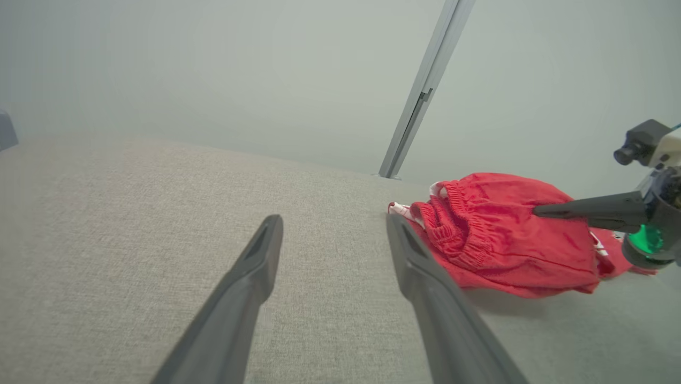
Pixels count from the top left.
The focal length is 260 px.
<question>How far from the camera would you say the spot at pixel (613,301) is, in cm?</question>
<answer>Close to 32.8 centimeters.</answer>
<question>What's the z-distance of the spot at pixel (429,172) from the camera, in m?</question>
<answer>Its depth is about 0.833 meters.</answer>
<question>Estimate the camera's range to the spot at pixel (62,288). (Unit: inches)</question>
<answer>That's 6.8 inches.</answer>
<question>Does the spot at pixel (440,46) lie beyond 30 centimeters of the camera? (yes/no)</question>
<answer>Yes.</answer>
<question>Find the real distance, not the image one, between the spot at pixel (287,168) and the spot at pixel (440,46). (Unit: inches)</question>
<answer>19.7 inches</answer>
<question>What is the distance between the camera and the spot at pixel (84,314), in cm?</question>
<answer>Close to 16.3 centimeters.</answer>
